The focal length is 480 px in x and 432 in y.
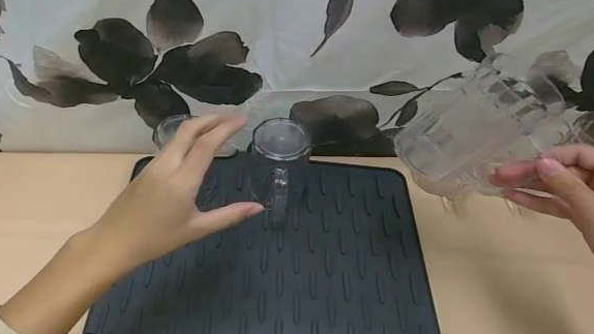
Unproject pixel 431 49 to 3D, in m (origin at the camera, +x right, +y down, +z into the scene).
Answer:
(0.163, -0.160, 0.596)

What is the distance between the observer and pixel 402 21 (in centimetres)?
54.9

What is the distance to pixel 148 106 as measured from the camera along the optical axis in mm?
658

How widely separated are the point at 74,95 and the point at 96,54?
0.097m

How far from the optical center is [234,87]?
0.641m

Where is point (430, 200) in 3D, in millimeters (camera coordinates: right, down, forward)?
(185, 50, 728)

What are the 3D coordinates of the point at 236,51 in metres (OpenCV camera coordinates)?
(-0.073, -0.157, 0.574)

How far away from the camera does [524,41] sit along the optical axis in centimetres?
59.5

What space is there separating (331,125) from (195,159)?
0.362 m

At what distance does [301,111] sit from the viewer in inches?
26.67

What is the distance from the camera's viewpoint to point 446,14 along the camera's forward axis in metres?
0.550

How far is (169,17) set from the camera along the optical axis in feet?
1.699

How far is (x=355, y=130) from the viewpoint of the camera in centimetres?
72.1

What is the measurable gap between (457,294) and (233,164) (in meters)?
0.342

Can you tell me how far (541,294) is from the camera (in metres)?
0.648
